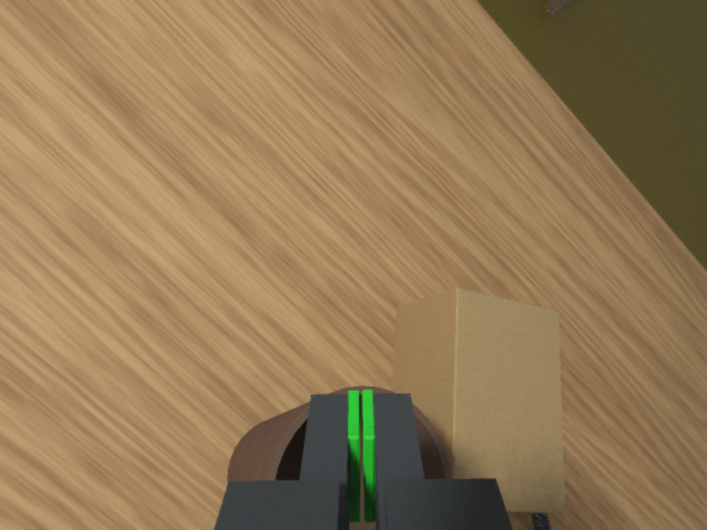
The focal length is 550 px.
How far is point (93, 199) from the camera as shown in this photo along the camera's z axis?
25.7cm

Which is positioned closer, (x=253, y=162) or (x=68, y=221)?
(x=68, y=221)

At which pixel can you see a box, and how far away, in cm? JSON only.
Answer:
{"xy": [488, 389], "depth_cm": 26.0}

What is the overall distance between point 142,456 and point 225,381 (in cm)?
4.7

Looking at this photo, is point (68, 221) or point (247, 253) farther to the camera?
point (247, 253)

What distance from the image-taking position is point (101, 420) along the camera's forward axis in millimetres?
237

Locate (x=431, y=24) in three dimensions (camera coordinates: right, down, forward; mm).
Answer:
(54, -168, 386)

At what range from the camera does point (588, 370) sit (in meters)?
0.374

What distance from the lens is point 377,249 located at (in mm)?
321

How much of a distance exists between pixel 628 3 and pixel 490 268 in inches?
95.29

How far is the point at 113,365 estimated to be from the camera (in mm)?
244

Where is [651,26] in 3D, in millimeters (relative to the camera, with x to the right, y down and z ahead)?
(1235, -989, 2295)

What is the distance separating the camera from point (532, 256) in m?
0.376

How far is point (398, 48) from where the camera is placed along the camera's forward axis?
0.366m

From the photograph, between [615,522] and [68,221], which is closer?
[68,221]

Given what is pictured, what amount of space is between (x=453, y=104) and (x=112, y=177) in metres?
0.226

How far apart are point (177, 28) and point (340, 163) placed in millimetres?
113

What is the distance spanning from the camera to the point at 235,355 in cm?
26.9
